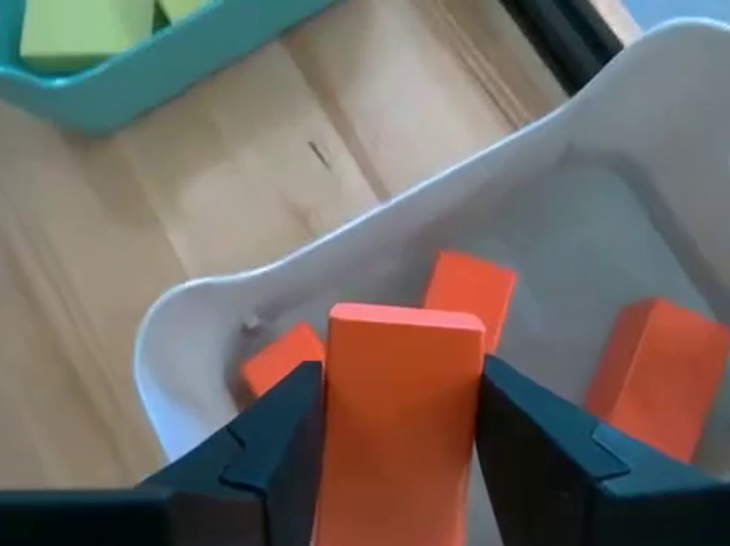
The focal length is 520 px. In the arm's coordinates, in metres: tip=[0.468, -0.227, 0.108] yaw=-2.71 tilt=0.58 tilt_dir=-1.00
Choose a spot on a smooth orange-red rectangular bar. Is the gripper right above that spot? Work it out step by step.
Smooth orange-red rectangular bar: pixel (471, 282)
Where the gripper would land: (400, 380)
Gap right in the picture ≈ 0.026 m
Gap up in the picture ≈ 0.038 m
Picture right, in the arm's axes = (cos(yaw), sin(yaw)) = (cos(-2.71), sin(-2.71)) = (-0.908, -0.418)
Picture up, in the arm's axes = (-sin(yaw), cos(yaw)) = (0.418, -0.908)
Move = gap right × picture right + gap up × picture up = 0.026 × (-0.908, -0.418) + 0.038 × (0.418, -0.908) = (-0.008, -0.045) m
Target = tip + move = (0.468, -0.227) + (-0.008, -0.045) = (0.460, -0.272) m
Distance to move = √((-0.008)² + (-0.045)²) = 0.046 m
Lined up (within 0.02 m)? 0.046 ≥ 0.02, so no
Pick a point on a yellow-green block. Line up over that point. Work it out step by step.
Yellow-green block: pixel (76, 31)
Where the gripper would land: (400, 380)
Gap right in the picture ≈ -0.138 m
Gap up in the picture ≈ 0.156 m
Picture right, in the arm's axes = (cos(yaw), sin(yaw)) = (cos(-2.71), sin(-2.71)) = (-0.908, -0.418)
Picture up, in the arm's axes = (-sin(yaw), cos(yaw)) = (0.418, -0.908)
Move = gap right × picture right + gap up × picture up = -0.138 × (-0.908, -0.418) + 0.156 × (0.418, -0.908) = (0.191, -0.084) m
Target = tip + move = (0.468, -0.227) + (0.191, -0.084) = (0.659, -0.311) m
Distance to move = √(0.191² + (-0.084)²) = 0.209 m
Lined up to begin with (within 0.02 m)? 0.209 ≥ 0.02, so no
